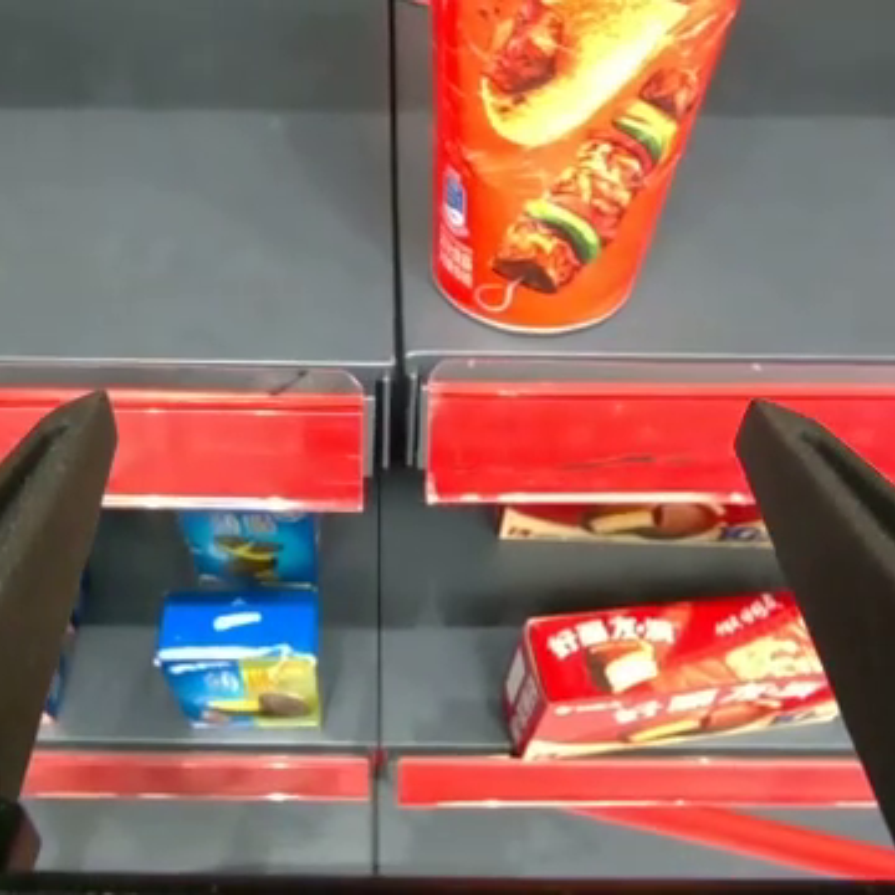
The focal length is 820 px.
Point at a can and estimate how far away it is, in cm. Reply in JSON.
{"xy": [568, 75], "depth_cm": 18.6}
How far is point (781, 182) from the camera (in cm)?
28.3
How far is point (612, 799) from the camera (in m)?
0.55
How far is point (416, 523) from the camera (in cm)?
64.8
